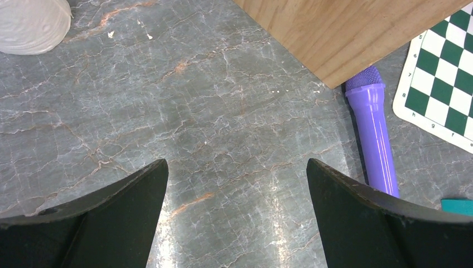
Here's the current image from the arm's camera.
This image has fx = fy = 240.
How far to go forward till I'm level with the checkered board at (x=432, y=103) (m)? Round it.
0.20 m
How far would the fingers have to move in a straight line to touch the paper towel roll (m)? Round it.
0.27 m
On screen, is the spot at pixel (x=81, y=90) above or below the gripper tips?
above
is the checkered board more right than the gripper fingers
yes
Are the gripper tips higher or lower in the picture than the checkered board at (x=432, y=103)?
lower
